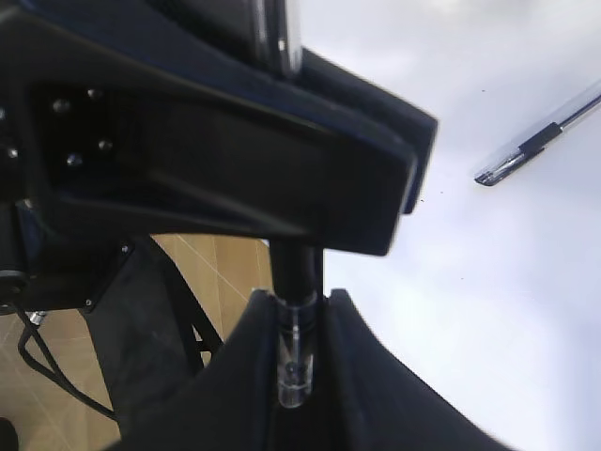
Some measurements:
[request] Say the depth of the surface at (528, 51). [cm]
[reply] ~36.0 cm
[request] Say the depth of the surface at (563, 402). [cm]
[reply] ~32.8 cm
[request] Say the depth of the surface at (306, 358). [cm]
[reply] ~10.9 cm
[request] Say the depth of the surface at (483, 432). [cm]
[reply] ~6.3 cm
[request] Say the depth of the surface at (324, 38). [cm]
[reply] ~43.9 cm
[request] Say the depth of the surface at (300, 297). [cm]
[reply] ~10.3 cm
